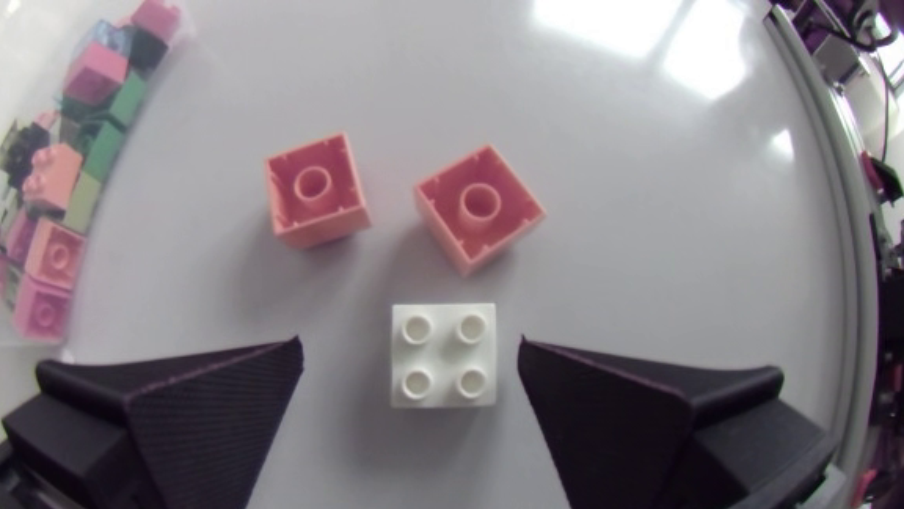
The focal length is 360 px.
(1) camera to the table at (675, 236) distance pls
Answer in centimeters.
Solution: ~12.5 cm
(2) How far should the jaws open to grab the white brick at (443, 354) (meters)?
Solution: ~0.031 m
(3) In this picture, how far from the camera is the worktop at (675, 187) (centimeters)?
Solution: ~13.1 cm
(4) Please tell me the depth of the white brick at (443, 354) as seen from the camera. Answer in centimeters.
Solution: ~10.1 cm
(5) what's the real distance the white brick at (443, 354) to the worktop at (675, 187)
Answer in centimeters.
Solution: ~13.4 cm
